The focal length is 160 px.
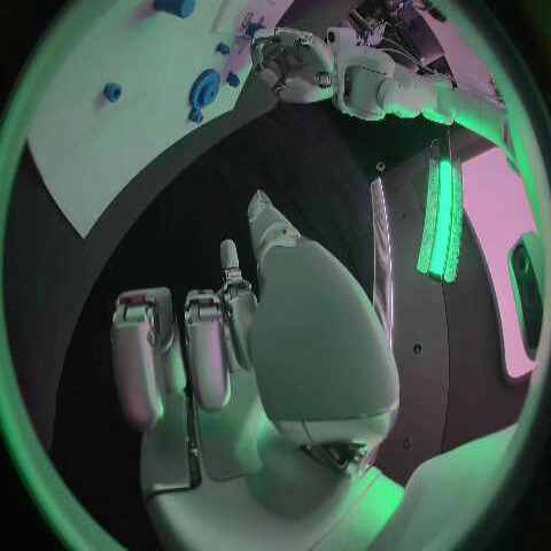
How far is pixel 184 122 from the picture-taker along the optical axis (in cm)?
20.0

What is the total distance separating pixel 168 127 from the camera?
176 millimetres

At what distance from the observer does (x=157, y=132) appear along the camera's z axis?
163 mm

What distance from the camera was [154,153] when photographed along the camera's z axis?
0.613ft
